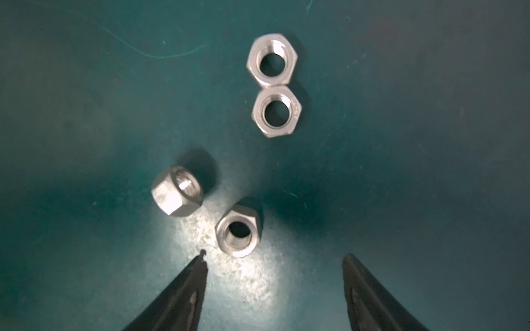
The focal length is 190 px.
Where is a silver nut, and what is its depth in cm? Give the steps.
Location: (177, 193)
Opposite edges: (161, 172), (192, 212)
Apparent size = sqrt((192 - 161)**2 + (212 - 172)**2) = 51 px
Real size ~ 2.5 cm
Distance from the camera = focal length * real size / apparent size = 190 * 2.5 / 51 = 9.3 cm
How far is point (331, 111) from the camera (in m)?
0.109
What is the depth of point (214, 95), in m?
0.110
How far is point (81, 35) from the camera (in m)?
0.108
